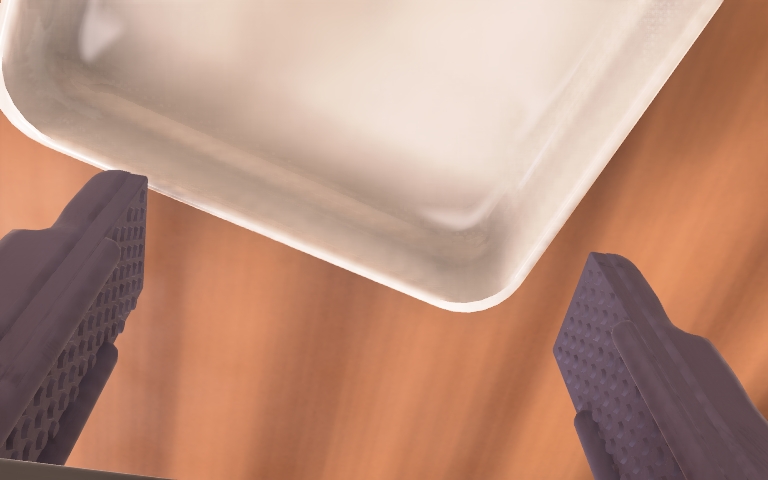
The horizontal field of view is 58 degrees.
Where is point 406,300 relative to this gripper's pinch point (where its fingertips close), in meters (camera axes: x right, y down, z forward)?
(0.011, 0.012, 0.055)

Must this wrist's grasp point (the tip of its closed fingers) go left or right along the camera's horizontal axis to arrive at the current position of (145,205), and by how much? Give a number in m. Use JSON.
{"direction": "left", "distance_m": 0.045}

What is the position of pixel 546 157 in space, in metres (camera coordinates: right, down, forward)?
(0.042, -0.021, 0.178)

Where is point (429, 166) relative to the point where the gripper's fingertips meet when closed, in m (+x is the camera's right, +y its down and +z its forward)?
(0.016, -0.026, 0.029)

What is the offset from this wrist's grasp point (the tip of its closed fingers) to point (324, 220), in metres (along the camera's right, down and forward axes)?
(-0.011, -0.011, 0.024)

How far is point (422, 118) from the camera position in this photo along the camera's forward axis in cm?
17.6

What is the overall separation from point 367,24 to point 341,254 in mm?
55

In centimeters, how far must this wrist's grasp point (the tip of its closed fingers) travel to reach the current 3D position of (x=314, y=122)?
4.5

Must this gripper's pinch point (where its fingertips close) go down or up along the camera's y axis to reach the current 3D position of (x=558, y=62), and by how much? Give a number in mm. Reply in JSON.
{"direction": "up", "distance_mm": 50}

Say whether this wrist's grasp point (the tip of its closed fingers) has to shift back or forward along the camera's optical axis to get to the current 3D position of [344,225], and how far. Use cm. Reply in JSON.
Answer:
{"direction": "forward", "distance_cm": 2.7}

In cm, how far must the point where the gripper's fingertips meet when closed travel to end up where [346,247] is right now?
1.9

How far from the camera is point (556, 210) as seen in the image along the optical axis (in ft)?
0.538

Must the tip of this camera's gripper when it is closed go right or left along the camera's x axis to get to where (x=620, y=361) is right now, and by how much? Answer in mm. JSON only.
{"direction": "right", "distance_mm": 48}

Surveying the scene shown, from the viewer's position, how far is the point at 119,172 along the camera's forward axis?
0.138m

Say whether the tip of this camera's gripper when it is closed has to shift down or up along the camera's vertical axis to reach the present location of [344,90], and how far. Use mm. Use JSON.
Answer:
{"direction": "up", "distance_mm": 44}

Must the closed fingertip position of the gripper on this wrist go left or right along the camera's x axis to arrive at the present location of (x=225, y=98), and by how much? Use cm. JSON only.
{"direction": "left", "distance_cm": 3.5}

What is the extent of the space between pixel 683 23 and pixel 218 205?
0.356 feet

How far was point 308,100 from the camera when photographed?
173mm

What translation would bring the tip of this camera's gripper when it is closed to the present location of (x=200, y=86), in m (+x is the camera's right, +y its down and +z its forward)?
(-0.041, -0.044, 0.017)

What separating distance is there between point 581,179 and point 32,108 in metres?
0.124
